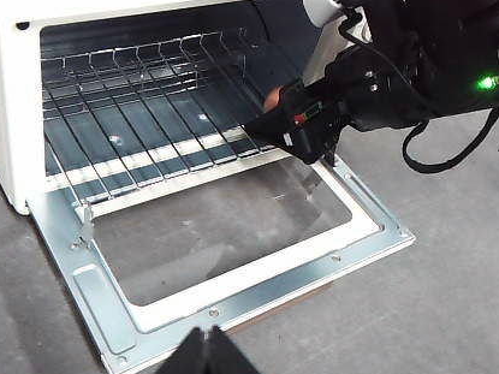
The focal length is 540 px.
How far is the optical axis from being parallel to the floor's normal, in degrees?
45 degrees.
